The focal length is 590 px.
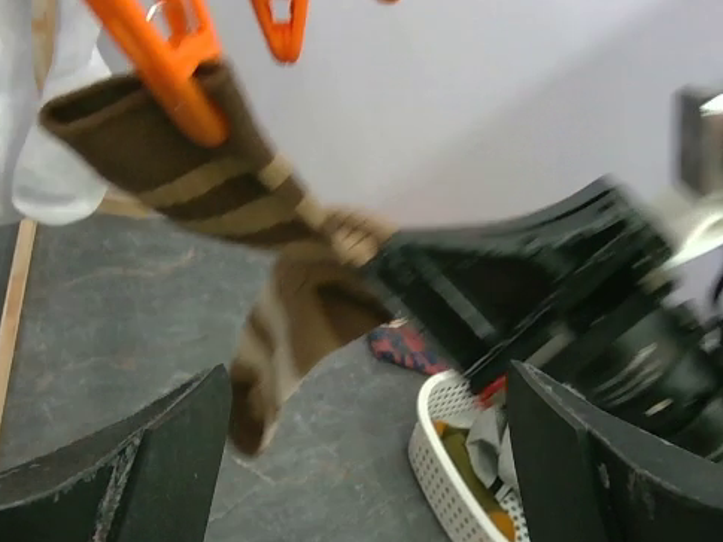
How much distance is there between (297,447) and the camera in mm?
612

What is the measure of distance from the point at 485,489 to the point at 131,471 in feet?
1.982

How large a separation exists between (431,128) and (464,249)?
0.630 m

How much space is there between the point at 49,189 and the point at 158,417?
0.475 meters

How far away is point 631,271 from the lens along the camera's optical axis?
0.221 m

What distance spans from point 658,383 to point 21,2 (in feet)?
1.438

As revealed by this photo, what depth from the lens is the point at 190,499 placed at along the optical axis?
4.49 inches

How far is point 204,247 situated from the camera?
2.641ft

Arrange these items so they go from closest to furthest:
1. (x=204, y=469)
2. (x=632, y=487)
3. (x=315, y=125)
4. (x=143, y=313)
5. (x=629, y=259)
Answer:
(x=632, y=487) < (x=204, y=469) < (x=629, y=259) < (x=143, y=313) < (x=315, y=125)

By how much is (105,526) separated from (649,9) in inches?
36.17

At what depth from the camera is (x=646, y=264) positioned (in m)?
0.216

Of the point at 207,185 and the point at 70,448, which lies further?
the point at 207,185

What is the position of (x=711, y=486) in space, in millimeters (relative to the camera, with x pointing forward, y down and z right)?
(71, 27, 44)

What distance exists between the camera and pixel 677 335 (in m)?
0.235

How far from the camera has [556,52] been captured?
31.65 inches

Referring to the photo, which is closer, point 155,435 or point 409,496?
point 155,435

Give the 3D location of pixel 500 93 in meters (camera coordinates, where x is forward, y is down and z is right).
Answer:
(0.825, -0.248, 0.194)

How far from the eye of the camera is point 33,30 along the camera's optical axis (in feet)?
1.308

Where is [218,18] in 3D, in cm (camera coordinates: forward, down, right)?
(67.8, -28.5, -16.2)

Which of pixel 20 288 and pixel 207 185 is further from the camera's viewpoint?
pixel 20 288

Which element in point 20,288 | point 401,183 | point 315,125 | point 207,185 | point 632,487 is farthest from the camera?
point 401,183

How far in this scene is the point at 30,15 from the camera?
1.305 feet

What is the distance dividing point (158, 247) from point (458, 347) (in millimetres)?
606
